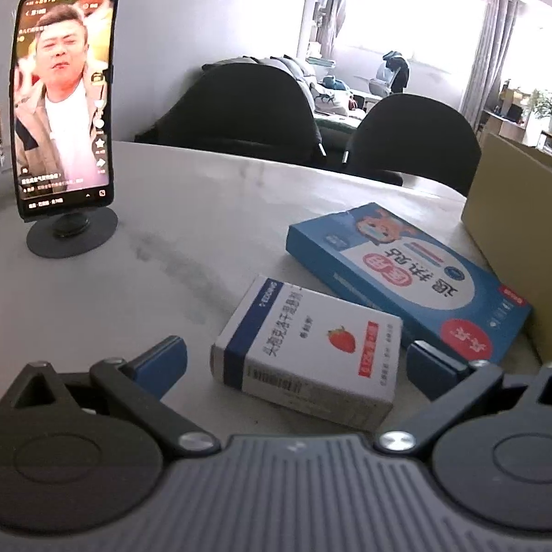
Query: Which way should the camera pan to bring the flat blue box seen at [405, 280] to the centre of the view, right or left?
Result: right
Query: Suppose a fan blew on the flat blue box seen at [405, 280] from the side that faces the centre of the picture. Which way would it get pushed, left or right?
Result: right
